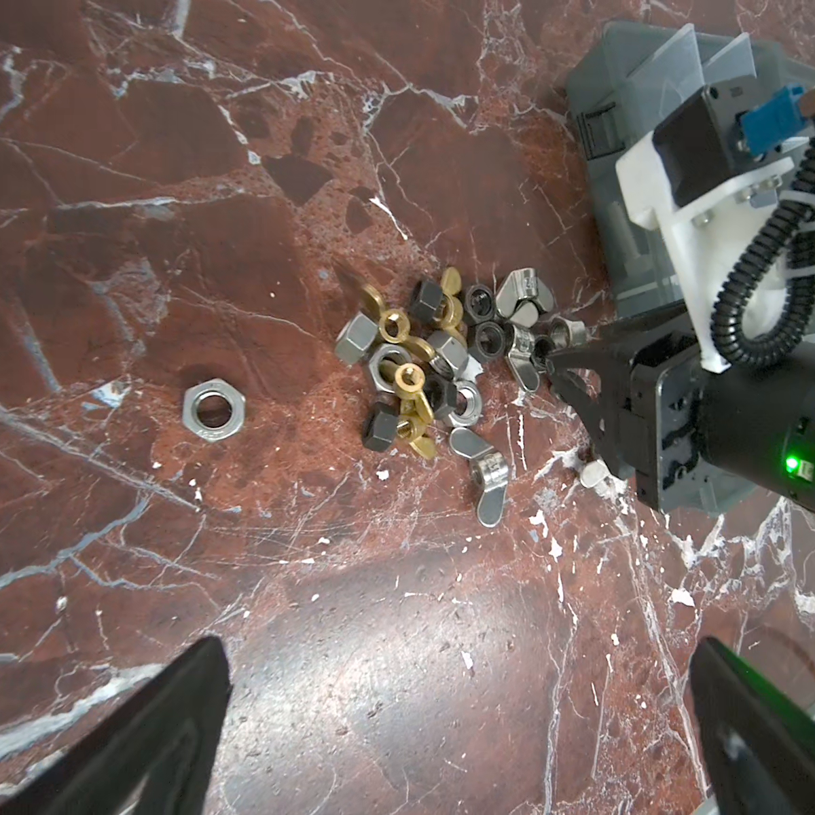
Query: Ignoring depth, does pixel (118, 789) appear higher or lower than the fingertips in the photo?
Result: lower
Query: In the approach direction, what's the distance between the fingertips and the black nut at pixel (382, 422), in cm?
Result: 13.4 centimetres
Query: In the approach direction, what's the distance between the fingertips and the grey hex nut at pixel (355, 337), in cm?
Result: 14.5 centimetres
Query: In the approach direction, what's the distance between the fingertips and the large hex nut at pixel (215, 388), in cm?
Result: 11.8 centimetres
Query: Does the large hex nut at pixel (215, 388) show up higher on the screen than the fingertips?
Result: yes
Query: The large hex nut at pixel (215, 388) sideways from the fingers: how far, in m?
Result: 0.107 metres to the left
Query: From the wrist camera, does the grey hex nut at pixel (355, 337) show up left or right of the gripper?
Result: left
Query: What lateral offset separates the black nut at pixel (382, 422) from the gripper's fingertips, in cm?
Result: 3.9 centimetres to the left
